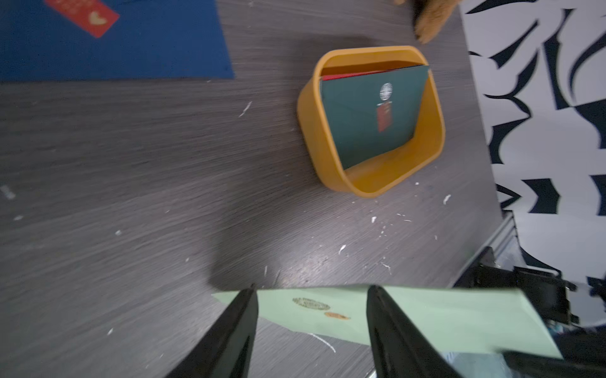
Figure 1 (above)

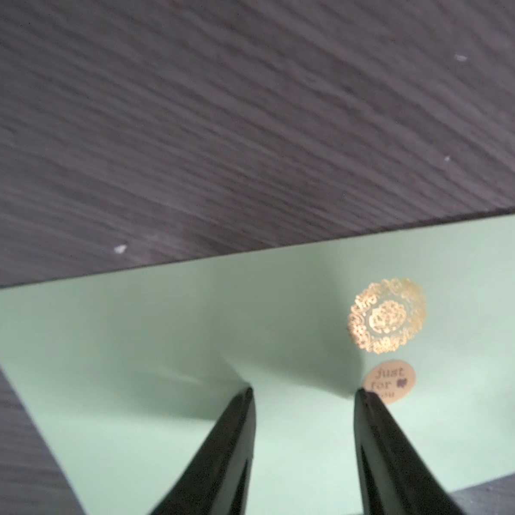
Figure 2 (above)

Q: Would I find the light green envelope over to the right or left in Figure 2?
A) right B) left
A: B
